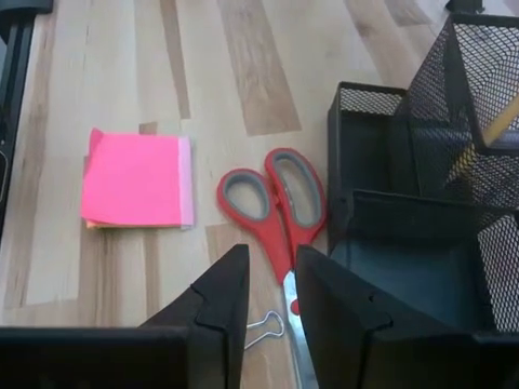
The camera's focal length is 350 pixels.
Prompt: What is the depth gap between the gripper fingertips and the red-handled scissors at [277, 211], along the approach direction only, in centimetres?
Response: 14.3

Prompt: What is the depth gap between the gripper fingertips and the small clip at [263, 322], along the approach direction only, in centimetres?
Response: 8.3

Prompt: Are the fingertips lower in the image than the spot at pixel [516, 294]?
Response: no

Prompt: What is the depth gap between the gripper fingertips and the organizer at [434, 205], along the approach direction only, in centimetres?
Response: 10.5

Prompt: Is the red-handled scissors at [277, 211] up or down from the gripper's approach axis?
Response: down

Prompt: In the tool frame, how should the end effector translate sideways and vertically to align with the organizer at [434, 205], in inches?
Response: right by 4.3; down by 1.0

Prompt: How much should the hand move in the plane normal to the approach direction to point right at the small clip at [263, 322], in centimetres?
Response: right by 0.4; down by 9.7

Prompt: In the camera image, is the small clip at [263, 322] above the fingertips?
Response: no

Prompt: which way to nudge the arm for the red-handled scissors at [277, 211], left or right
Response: right

